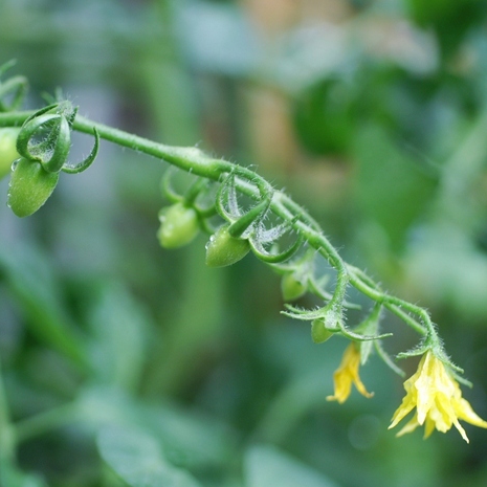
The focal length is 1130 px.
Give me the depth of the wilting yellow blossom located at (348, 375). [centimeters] About 24.5 cm
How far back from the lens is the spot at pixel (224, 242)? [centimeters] About 22.6 cm
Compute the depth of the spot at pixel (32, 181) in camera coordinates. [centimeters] About 22.2 cm
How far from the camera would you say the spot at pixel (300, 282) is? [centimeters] About 24.6 cm
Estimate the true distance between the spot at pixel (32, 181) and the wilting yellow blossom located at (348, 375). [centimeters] About 8.2 cm
